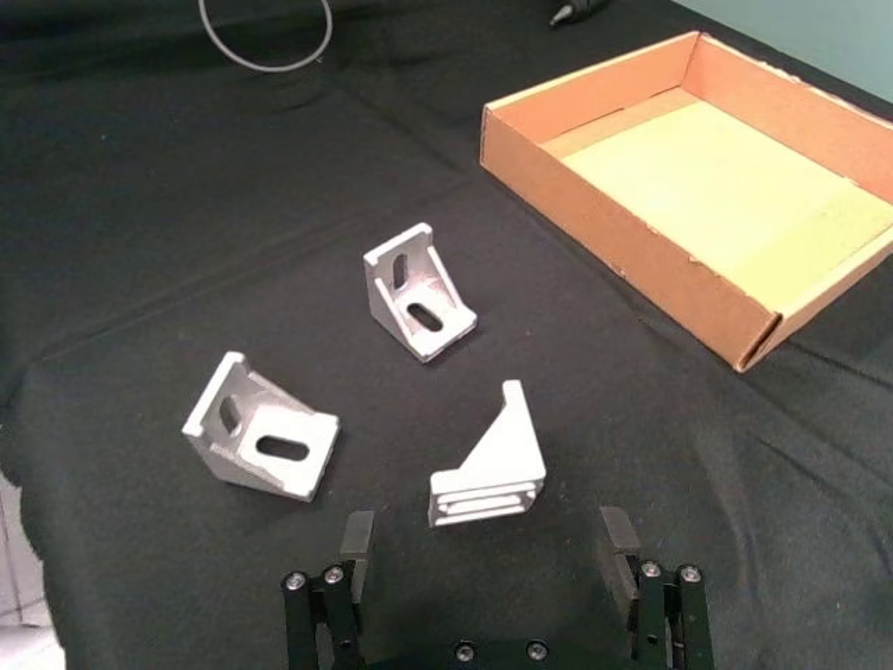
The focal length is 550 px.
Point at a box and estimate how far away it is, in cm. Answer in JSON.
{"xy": [730, 187], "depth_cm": 34.6}
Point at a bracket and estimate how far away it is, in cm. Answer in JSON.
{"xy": [258, 438], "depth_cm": 22.1}
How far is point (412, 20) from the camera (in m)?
0.48
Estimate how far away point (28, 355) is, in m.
0.25
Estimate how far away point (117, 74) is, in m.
0.40
